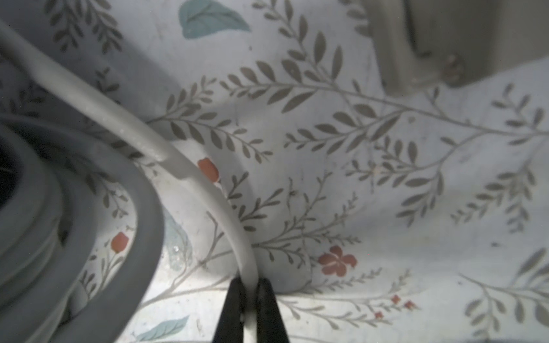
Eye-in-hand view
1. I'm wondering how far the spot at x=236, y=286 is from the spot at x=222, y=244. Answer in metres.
0.016
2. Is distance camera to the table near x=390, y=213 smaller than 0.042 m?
Nope
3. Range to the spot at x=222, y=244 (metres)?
0.090
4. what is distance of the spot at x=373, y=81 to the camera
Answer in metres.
0.077
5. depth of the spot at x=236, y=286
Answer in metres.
0.087
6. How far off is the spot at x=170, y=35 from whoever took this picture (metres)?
0.069
